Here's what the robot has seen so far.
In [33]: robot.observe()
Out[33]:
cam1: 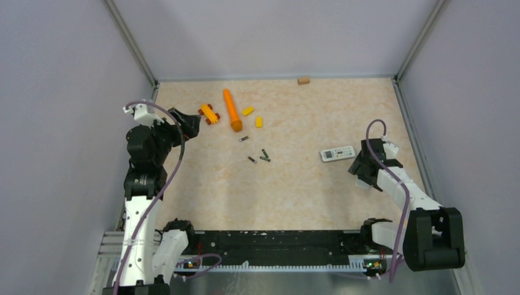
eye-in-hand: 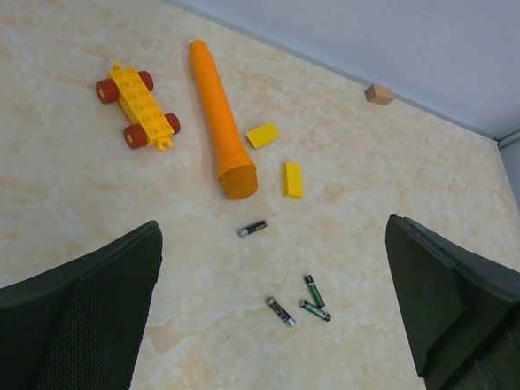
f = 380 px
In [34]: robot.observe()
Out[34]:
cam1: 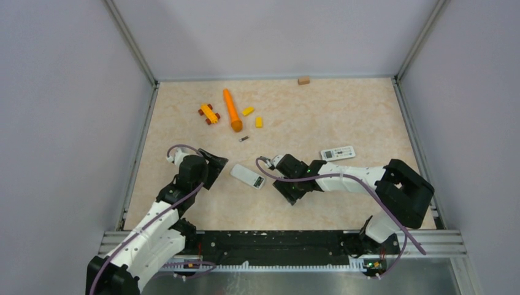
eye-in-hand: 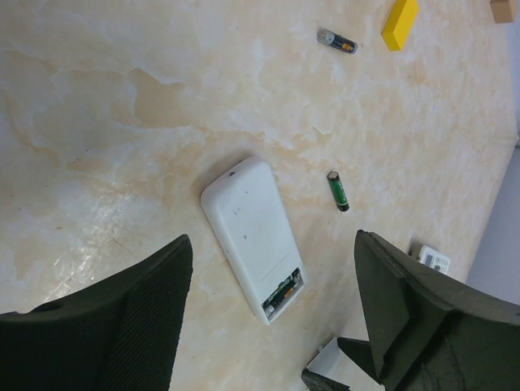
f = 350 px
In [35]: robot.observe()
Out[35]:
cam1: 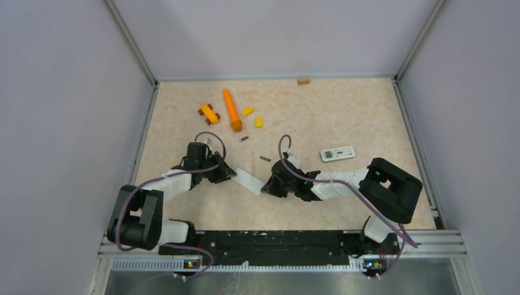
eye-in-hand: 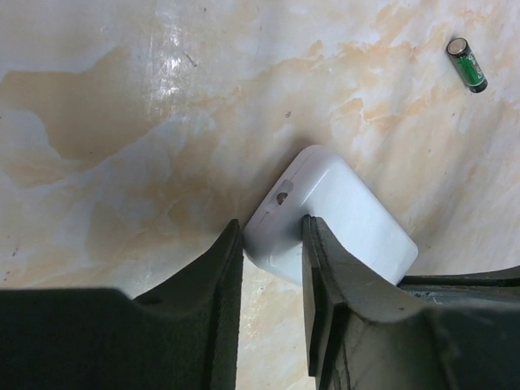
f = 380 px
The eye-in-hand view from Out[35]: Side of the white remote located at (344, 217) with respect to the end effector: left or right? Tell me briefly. Easy: right.
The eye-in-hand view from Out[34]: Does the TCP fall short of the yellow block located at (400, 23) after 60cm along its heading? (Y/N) N
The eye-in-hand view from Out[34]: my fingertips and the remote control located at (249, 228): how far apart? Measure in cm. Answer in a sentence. I estimate 9.0cm.
